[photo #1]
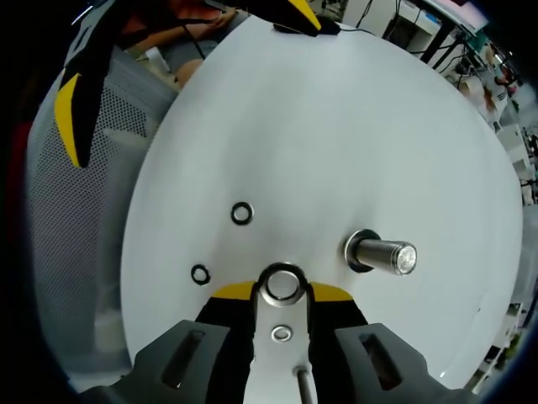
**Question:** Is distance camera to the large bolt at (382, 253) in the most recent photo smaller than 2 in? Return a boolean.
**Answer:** false

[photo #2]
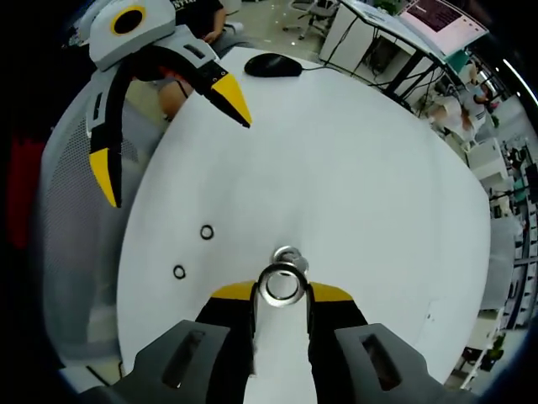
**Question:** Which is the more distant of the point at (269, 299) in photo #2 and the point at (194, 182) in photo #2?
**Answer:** point at (194, 182) in photo #2

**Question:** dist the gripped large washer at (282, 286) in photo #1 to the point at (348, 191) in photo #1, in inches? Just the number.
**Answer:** 3.8

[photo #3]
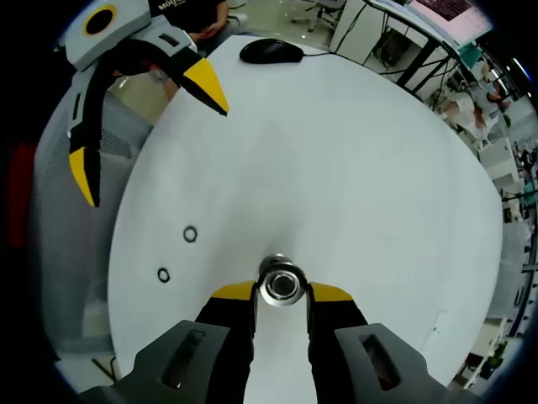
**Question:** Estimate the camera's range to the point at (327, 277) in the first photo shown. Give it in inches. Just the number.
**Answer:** 5.4

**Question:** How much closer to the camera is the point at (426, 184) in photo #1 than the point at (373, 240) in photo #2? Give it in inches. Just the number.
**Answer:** 3.5

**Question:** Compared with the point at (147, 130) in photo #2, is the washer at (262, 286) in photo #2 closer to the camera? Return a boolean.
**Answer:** true

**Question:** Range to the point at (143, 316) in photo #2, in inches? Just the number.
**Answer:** 6.7

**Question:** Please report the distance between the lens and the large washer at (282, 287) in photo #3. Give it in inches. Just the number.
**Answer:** 4.9

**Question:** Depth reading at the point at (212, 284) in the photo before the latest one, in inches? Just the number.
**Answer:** 7.8

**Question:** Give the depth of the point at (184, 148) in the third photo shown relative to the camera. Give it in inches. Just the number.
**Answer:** 8.0

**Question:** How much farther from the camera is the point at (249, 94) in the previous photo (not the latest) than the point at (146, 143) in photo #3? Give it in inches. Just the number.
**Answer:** 2.4

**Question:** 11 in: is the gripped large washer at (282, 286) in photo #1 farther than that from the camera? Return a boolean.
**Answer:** false

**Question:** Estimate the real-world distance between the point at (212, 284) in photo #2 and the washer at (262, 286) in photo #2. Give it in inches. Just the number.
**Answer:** 4.2

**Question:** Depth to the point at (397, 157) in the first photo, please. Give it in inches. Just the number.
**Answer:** 5.9

